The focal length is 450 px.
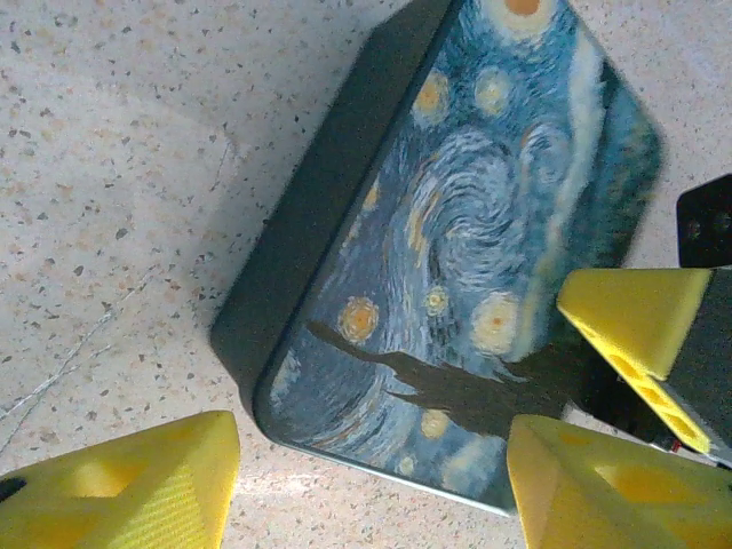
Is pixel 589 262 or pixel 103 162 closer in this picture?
pixel 103 162

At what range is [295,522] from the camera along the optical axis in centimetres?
21.3

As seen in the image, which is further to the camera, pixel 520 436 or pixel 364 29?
pixel 364 29

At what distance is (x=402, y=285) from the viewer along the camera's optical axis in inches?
5.31

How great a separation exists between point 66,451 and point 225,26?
16.8cm

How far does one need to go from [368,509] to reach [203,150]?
0.20m

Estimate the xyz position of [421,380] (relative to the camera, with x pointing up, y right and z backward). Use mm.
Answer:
(-34, 18, -141)

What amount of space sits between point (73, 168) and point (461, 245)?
133mm

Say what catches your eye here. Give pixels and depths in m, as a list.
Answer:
- box (458, 229): 0.143 m

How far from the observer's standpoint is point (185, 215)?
17.1 centimetres

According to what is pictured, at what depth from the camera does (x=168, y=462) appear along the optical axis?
68 mm

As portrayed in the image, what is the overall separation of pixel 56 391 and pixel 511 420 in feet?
0.53

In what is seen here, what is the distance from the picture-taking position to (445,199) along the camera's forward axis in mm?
140

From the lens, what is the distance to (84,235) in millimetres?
154

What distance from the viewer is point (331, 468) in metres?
0.22

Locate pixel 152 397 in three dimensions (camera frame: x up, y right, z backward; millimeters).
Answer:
(-48, -83, -172)

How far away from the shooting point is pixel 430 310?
0.14 m

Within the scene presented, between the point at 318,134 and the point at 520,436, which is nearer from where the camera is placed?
the point at 520,436
